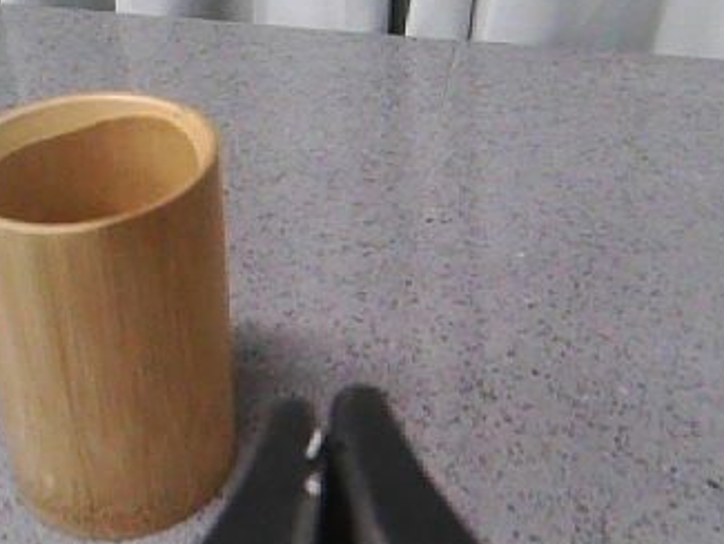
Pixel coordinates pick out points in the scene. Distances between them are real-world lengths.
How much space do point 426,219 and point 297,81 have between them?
0.521 feet

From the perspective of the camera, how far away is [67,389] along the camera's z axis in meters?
0.328

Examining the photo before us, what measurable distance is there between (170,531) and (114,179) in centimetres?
12.0

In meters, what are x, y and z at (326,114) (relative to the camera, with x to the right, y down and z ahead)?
(-0.020, -0.088, 0.613)

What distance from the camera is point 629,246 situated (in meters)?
0.516

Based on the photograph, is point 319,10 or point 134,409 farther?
point 319,10

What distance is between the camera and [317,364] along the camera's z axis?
0.446 m

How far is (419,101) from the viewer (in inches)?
24.66

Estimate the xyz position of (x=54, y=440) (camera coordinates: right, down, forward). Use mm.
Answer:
(-95, 52, 343)

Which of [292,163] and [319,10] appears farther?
[319,10]

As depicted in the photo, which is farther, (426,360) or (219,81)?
(219,81)

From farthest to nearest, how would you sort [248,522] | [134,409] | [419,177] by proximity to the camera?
1. [419,177]
2. [134,409]
3. [248,522]

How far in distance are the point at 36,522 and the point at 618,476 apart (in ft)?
0.666

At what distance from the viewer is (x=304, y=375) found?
44.0 cm

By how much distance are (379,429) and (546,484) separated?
307 millimetres

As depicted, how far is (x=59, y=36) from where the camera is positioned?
689 mm

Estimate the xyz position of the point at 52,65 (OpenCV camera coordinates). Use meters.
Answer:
(-0.189, -0.125, 0.654)

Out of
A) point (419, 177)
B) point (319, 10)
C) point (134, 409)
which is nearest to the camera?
point (134, 409)

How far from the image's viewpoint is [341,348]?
0.454 metres

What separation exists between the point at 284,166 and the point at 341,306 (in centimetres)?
12.0

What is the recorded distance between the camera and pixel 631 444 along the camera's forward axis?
0.416 meters

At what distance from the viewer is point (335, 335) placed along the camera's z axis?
0.460 meters

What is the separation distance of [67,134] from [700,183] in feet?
1.107
